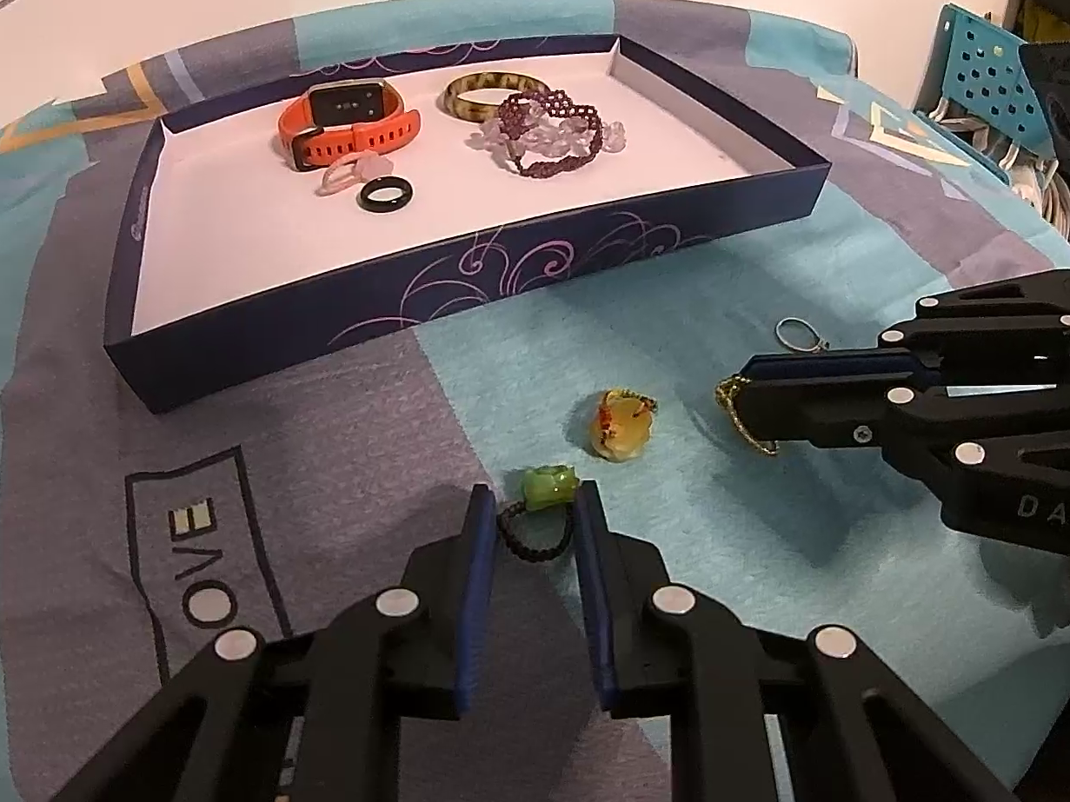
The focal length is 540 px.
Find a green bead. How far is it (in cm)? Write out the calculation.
Location: (548, 487)
Endpoints: (522, 492), (578, 479)
Size in pixels = sqrt((578 - 522)^2 + (492 - 479)^2) = 57 px
True size ≈ 1.4 cm
Distance from the camera = focal length * true size / size in pixels = 540 * 1.4 / 57 = 13.3 cm
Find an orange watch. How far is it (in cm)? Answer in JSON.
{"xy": [306, 135], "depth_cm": 21.1}
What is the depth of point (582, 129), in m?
0.239
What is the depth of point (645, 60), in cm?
30.1
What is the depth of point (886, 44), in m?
0.539
